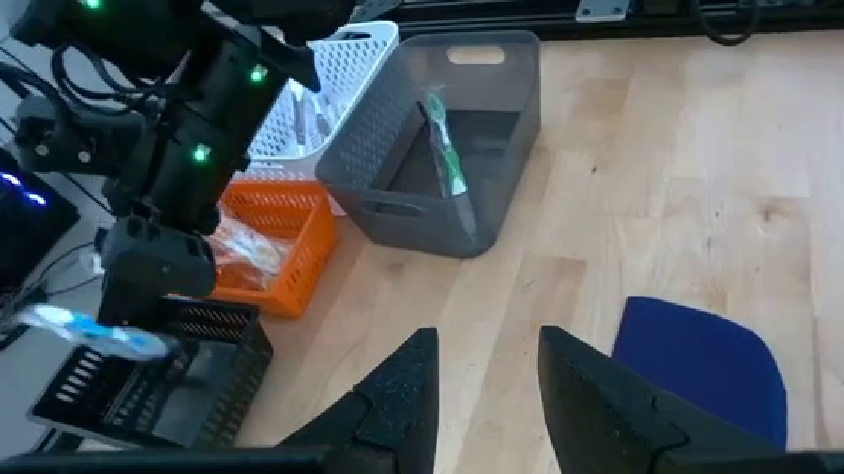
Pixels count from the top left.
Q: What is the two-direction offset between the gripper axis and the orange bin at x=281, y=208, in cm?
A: To line the gripper up with the orange bin at x=281, y=208 in its own frame, it should move 15.4 centimetres to the left and 5.4 centimetres down.
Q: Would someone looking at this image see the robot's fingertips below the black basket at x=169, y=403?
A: No.
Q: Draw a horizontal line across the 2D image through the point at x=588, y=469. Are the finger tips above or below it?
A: In the 2D image, the finger tips are above the point at x=588, y=469.
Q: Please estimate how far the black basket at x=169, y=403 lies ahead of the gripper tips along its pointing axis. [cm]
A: Roughly 22.5 centimetres ahead of the tips.
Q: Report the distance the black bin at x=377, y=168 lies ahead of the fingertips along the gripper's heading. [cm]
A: Close to 35.9 centimetres.
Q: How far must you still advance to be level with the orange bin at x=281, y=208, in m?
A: Something like 0.336 metres.
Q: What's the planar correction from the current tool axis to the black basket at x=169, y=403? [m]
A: Shift 0.223 metres to the left and 0.183 metres down.
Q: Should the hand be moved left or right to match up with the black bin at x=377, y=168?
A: Left for the black bin at x=377, y=168.
